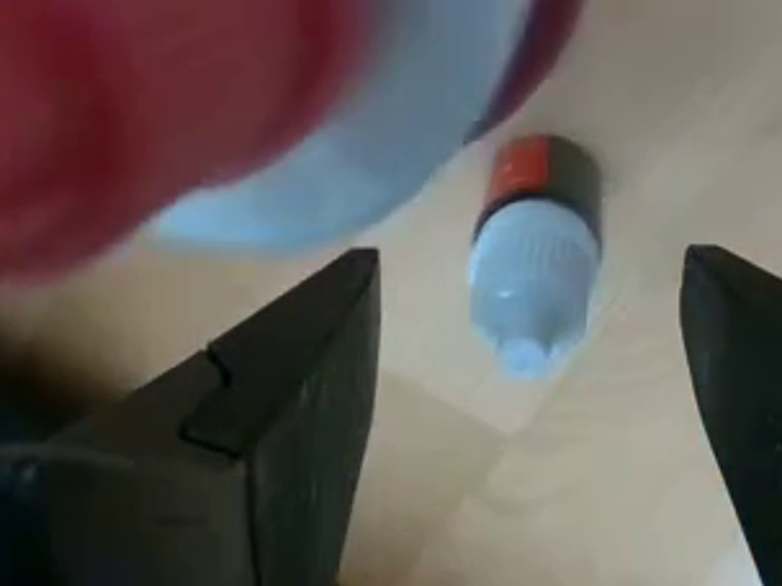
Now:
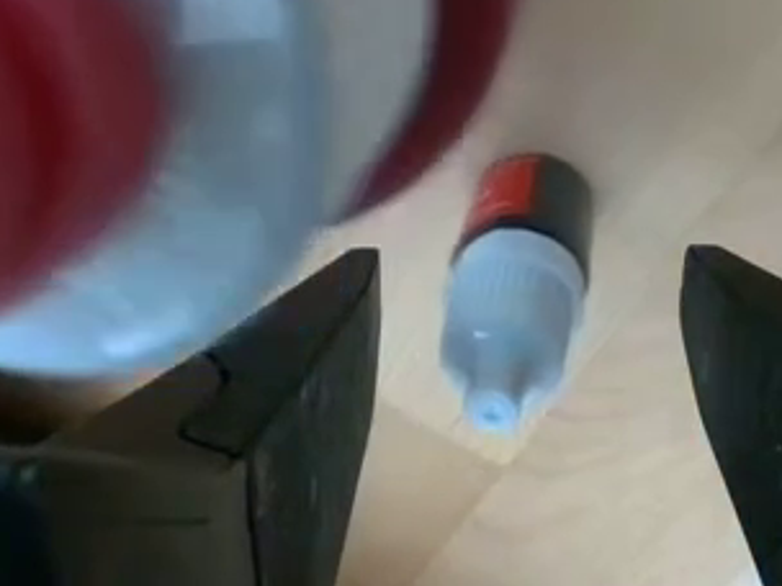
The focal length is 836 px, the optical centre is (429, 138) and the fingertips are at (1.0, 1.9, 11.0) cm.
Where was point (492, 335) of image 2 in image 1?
[517, 293]
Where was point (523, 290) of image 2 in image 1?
[544, 253]
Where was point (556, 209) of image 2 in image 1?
[571, 184]
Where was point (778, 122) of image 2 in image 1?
[769, 112]
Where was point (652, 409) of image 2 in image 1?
[660, 382]
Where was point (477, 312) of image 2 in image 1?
[501, 274]
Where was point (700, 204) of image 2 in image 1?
[699, 185]
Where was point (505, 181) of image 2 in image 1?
[523, 158]
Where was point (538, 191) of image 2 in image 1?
[554, 168]
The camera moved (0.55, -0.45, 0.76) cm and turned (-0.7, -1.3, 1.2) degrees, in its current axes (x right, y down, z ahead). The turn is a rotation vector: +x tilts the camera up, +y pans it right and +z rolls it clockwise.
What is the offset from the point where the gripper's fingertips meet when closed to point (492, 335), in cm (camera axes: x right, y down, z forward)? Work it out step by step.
Match in image 1: (517, 293)
Lens distortion: small
Corrected for the turn = (517, 293) rotated by (0.7, 1.3, -1.2) degrees = (539, 281)
Disparity in y = 281 - 335 = -54 px
Pixels from centre = 281 - 138 = 143 px
Depth = (focal length * move down - pixels from centre * move ahead) / disparity = (836 * (-0.45) - 143 * 0.76) / (-54) = (-376.2 - 108.68) / (-54) = -484.88 / (-54) = 9.0 cm
Right of the camera = (x - centre x) * depth / focal length = (492 - 429) * 9.0 / 836 = 0.7 cm
Down from the camera = (y - centre y) * depth / focal length = (335 - 138) * 9.0 / 836 = 2.1 cm
Offset = (right, down, depth) - fingertips = (0.7, 2.1, 9.0) - (1.0, 1.9, 11.0) = (-0.3, 0.2, -2.0) cm
Would the fingertips close on that exact spot? yes
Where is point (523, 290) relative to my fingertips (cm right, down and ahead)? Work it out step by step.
Match in image 1: (544, 253)
Lens distortion: small
Corrected for the turn = (544, 253) rotated by (0.7, 1.3, -1.2) degrees = (565, 240)
Disparity in y = 240 - 290 = -50 px
Pixels from centre = 240 - 138 = 102 px
Depth = (focal length * move down - pixels from centre * move ahead) / disparity = (836 * (-0.45) - 102 * 0.76) / (-50) = (-376.2 - 77.52) / (-50) = -453.72 / (-50) = 9.1 cm
Right of the camera = (x - centre x) * depth / focal length = (523 - 429) * 9.1 / 836 = 1.0 cm
Down from the camera = (y - centre y) * depth / focal length = (290 - 138) * 9.1 / 836 = 1.7 cm
Offset = (right, down, depth) - fingertips = (1.0, 1.7, 9.1) - (1.0, 1.9, 11.0) = (0.0, -0.2, -1.9) cm
Would the fingertips close on that exact spot? yes
